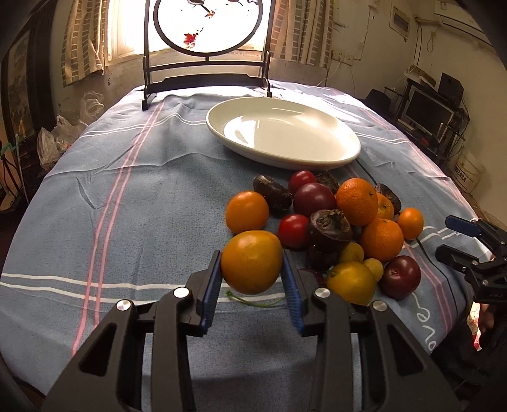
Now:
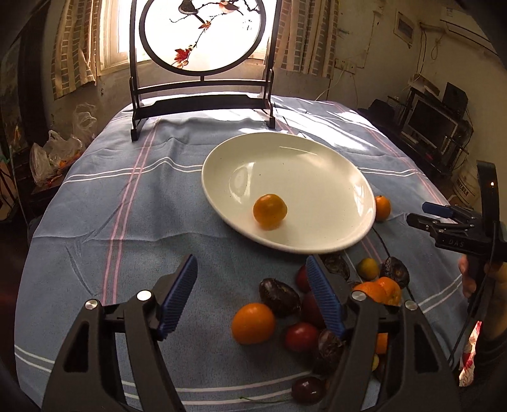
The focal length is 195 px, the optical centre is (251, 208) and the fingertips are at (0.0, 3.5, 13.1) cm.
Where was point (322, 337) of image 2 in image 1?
[314, 215]
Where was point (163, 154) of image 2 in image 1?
[172, 112]
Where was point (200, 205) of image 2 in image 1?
[203, 142]
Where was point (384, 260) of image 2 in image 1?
[374, 186]
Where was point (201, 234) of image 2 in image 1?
[203, 155]
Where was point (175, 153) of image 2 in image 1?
[182, 112]
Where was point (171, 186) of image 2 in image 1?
[179, 129]
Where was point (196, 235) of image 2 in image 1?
[199, 155]
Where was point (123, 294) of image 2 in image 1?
[125, 204]
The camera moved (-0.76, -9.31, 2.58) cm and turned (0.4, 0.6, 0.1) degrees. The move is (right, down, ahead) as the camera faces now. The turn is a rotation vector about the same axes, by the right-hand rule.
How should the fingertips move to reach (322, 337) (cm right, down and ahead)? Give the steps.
Same point in image 1: (314, 215)
Lens distortion: too large to triangulate
Estimated depth ~ 11.8 cm
Right of the camera ~ 5.5 cm
Down from the camera ~ 9.9 cm
From the fingertips = (right, down, depth) - fingertips = (5.5, 9.9, 11.8) - (0.0, 3.5, 13.1) = (5.5, 6.4, -1.3) cm
If I closed now, would that point be between the fingertips? no
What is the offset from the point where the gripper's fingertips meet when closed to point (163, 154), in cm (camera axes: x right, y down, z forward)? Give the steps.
Same point in image 1: (172, 112)
Lens distortion: too large to triangulate
Estimated depth ~ 30.4 cm
Right of the camera ~ -15.3 cm
Down from the camera ~ -9.3 cm
From the fingertips = (right, down, depth) - fingertips = (-15.3, -9.3, 30.4) - (0.0, 3.5, 13.1) = (-15.3, -12.8, 17.3) cm
If I closed now, would that point be between the fingertips? no
